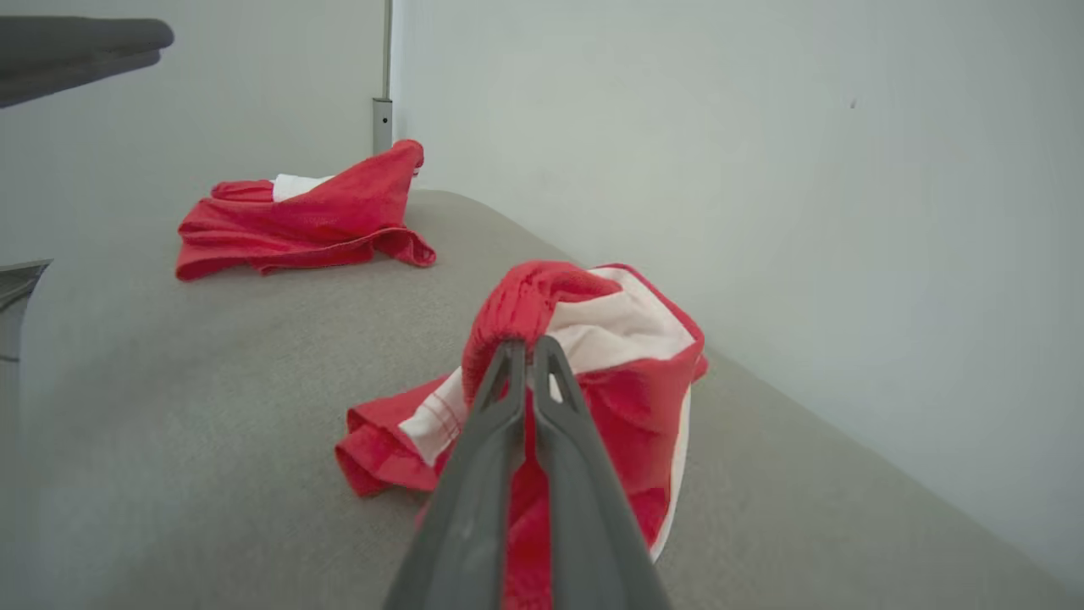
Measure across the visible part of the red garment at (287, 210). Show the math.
Actual size: about 19.1 cm
Edges: (185, 216), (404, 204)
Size in the image = sqrt((404 - 185)^2 + (216 - 204)^2) = 219 px
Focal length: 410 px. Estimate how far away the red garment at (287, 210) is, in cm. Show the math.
Distance from the camera = focal length * actual size / size in the image = 410 * 19.1 / 219 = 35.8 cm
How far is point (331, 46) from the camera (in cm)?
83.2
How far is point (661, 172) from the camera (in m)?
0.564
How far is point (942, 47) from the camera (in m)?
0.350
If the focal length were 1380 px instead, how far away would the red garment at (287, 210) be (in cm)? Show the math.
Distance from the camera = focal length * actual size / size in the image = 1380 * 19.1 / 219 = 120.4 cm
